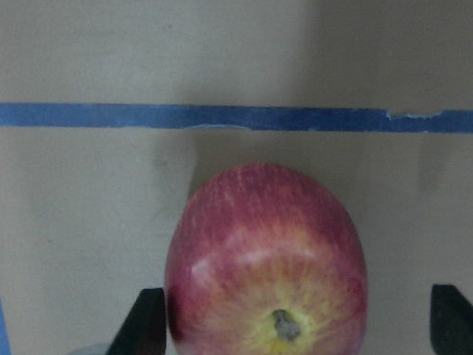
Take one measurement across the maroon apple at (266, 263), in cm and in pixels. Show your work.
True size: about 6.7 cm
Edges: (166, 263), (364, 263)
Size in the image = 364 - 166 = 198 px
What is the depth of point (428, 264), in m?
0.202
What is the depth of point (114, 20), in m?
0.163
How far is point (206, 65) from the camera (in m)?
0.170
